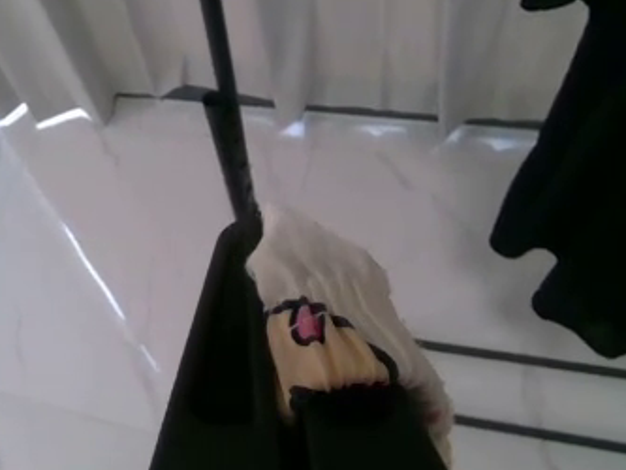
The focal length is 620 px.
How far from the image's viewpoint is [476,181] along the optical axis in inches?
59.67

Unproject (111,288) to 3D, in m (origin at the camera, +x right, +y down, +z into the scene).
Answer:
(-0.476, 0.128, 1.385)

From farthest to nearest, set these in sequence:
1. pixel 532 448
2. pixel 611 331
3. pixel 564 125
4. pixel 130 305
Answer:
pixel 130 305 > pixel 532 448 > pixel 611 331 > pixel 564 125

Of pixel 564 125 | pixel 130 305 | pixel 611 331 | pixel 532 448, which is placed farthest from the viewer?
pixel 130 305

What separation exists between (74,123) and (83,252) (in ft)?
1.492

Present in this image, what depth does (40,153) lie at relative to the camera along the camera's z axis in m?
1.622

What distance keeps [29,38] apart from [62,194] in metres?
0.410

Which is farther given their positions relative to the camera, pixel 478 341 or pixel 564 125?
pixel 478 341

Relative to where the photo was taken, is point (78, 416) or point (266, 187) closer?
point (78, 416)

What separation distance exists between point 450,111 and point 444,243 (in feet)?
1.106

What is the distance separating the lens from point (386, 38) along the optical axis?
4.851 feet

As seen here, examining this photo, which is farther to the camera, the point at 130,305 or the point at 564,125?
the point at 130,305

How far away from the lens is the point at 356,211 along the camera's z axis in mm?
1481

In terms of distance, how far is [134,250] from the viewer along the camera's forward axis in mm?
1442

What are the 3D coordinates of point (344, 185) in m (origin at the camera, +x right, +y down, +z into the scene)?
(0.071, -0.120, 1.523)

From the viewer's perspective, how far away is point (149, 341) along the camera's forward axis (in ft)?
4.300

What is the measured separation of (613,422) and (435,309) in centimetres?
37.1

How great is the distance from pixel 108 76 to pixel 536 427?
1333 millimetres

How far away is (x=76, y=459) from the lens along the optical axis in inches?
45.92

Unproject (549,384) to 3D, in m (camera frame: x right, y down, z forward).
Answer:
(0.446, 0.288, 1.244)

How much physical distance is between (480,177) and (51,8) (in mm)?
1090

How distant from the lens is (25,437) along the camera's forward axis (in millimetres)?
1190

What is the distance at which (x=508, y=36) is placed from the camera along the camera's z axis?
4.637ft
